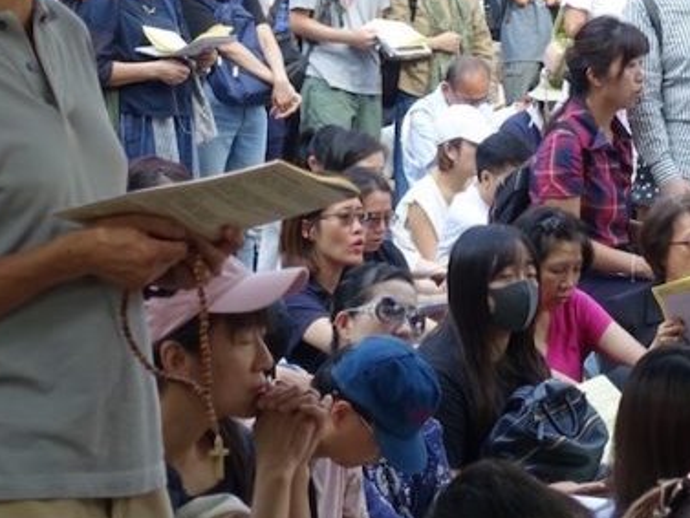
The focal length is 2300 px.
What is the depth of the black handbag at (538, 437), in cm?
550.4
